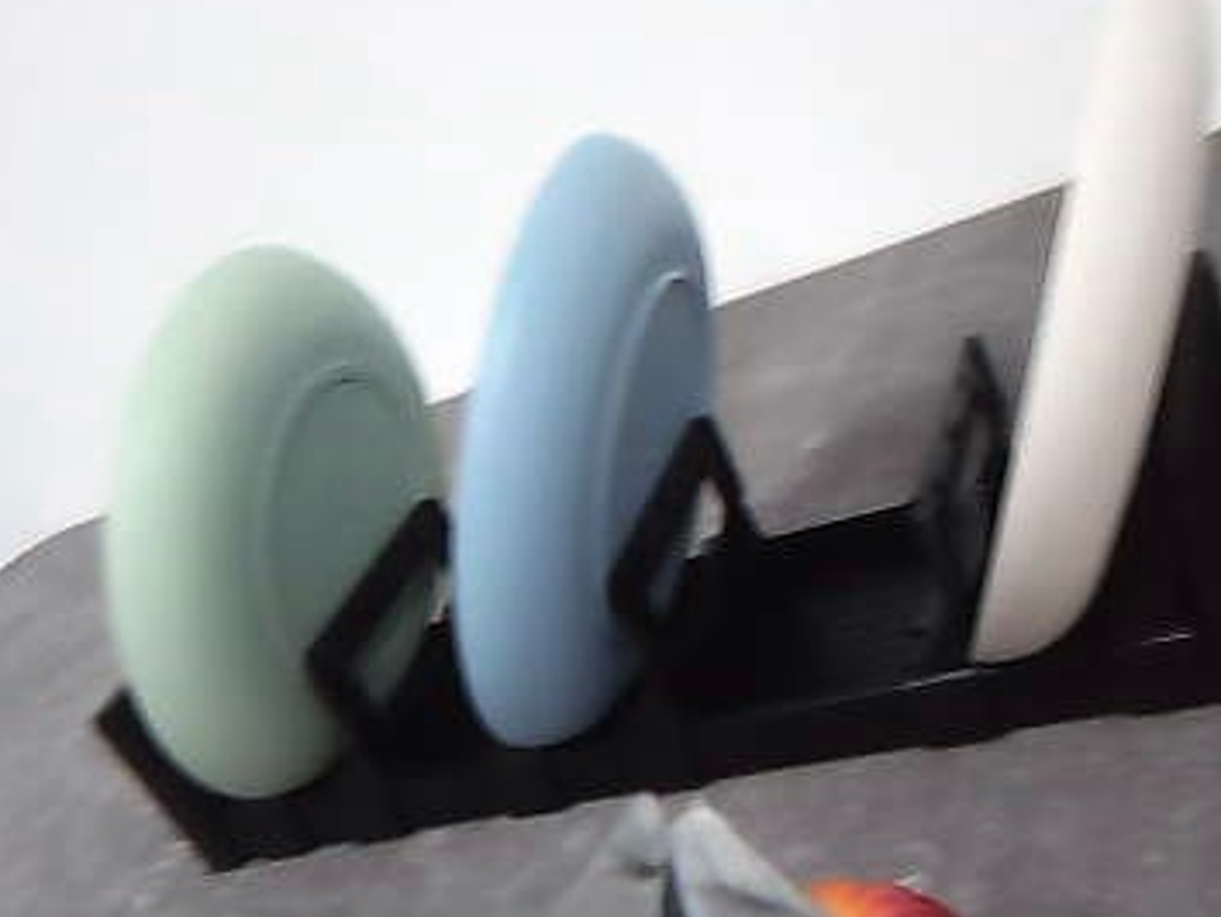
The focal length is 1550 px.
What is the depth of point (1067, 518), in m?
0.364
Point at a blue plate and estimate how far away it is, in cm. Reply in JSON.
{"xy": [594, 377], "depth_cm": 42.2}
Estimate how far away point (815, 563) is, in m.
0.560
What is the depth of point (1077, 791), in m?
0.416
